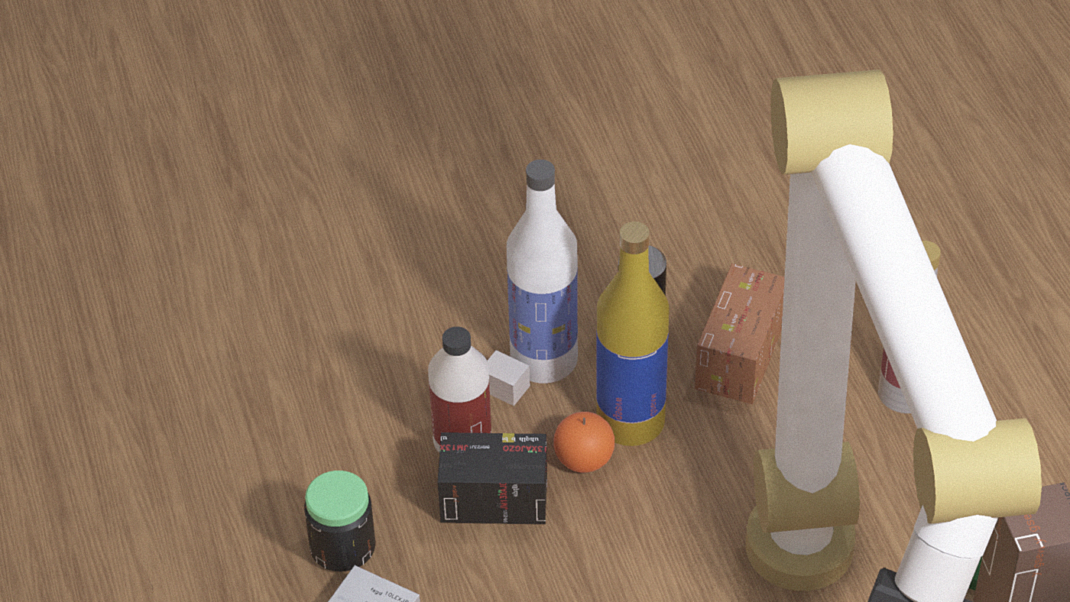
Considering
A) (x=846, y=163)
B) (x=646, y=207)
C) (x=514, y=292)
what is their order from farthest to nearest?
(x=646, y=207), (x=514, y=292), (x=846, y=163)

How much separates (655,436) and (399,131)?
1.872 ft

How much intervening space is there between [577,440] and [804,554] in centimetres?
27.2

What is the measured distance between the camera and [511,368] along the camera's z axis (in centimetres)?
275.8

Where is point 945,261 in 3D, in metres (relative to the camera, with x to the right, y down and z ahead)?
(0.478, -0.046, 2.902)

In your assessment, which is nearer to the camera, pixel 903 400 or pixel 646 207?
pixel 903 400

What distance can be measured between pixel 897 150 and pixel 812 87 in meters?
0.848

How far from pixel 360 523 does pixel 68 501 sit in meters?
0.345

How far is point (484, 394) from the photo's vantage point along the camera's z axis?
104.53 inches

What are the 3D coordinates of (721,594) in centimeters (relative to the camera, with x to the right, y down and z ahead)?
(19.5, 30.6, 259.4)

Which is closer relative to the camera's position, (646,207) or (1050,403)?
(1050,403)

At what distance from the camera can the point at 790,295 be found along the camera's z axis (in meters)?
2.352

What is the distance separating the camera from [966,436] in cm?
218.0

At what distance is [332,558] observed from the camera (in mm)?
2597

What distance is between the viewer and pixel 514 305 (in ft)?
8.904

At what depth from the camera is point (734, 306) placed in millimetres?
2759

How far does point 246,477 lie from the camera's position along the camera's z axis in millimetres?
2707

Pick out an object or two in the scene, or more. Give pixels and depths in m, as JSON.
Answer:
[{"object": "jar", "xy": [339, 521], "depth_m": 2.553}]
